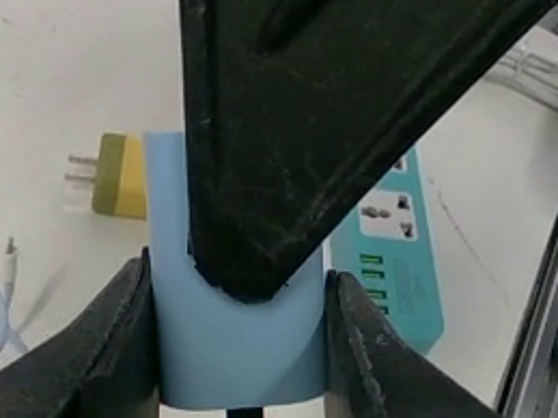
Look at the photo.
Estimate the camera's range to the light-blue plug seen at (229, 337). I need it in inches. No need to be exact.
4 in

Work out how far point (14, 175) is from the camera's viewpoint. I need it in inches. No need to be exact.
19 in

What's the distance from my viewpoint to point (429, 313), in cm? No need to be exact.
44 cm

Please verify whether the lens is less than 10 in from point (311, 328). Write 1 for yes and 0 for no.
1

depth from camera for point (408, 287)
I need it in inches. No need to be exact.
18 in

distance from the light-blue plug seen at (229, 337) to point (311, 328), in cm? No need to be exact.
2 cm

